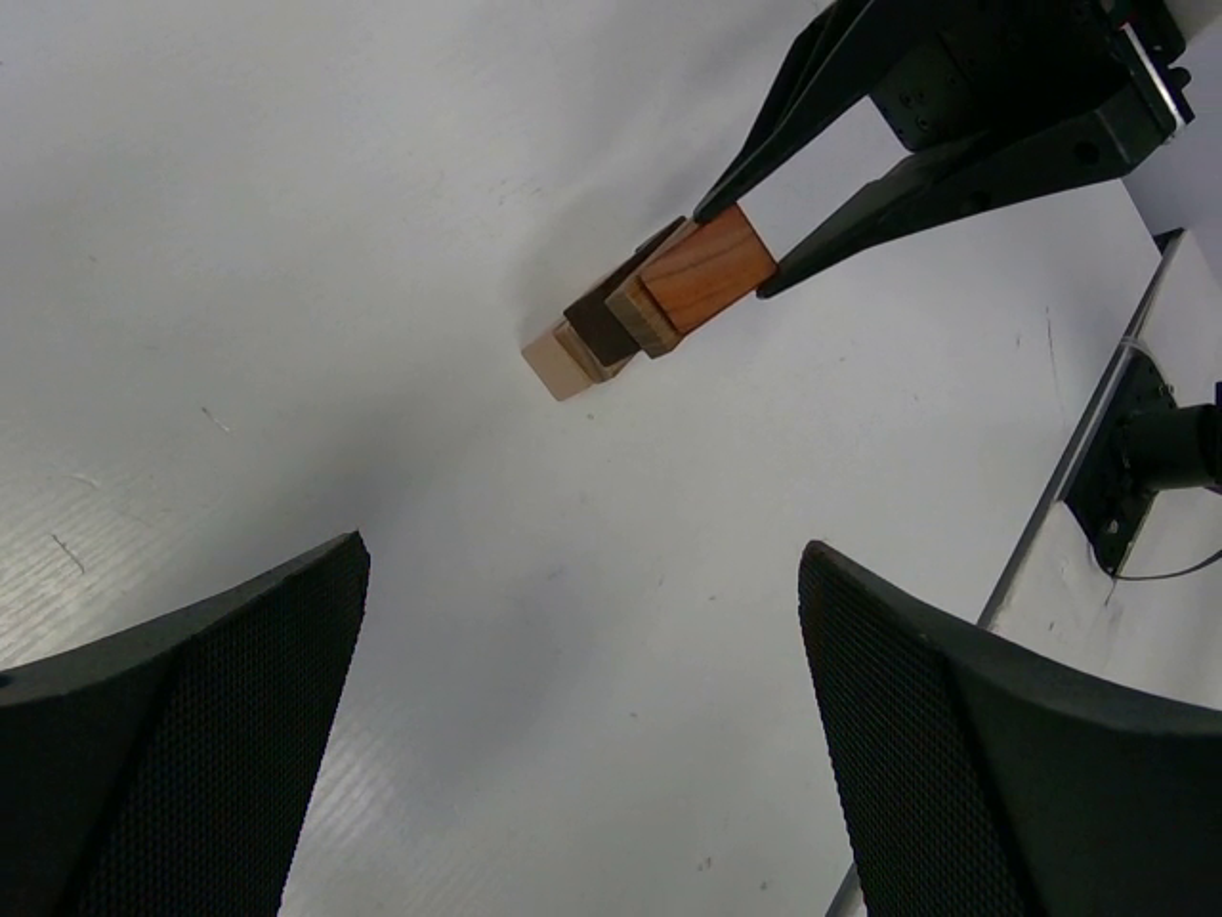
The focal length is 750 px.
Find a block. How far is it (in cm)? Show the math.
Position in the image: (715, 262)
Endpoints: (656, 299), (754, 234)
Size in pixels = √((754 − 656)² + (299 − 234)²) = 118 px
Physical size ≈ 4.1 cm
Distance = focal length × physical size ÷ size in pixels = 750 × 4.1 ÷ 118 = 26.1 cm
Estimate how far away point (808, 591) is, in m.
0.140
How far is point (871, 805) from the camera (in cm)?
10.6
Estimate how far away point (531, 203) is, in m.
0.361
